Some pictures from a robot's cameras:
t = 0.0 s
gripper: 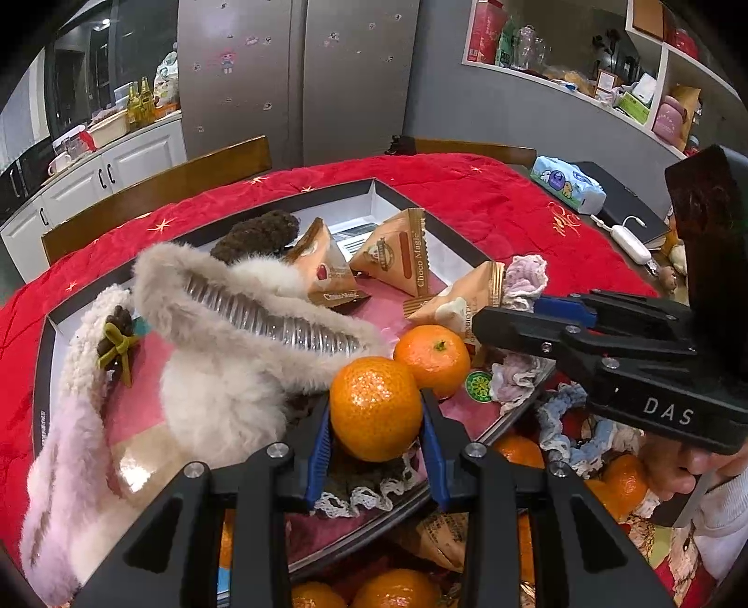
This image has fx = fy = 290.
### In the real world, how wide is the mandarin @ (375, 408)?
about 0.033 meters

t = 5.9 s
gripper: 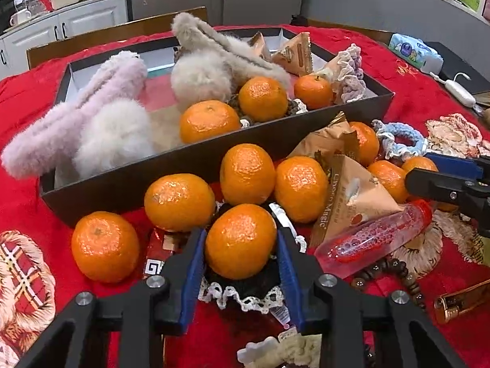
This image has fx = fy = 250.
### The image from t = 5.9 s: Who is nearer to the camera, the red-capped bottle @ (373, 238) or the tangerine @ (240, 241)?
the tangerine

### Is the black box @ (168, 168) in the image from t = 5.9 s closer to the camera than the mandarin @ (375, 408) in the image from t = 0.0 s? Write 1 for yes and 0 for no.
0

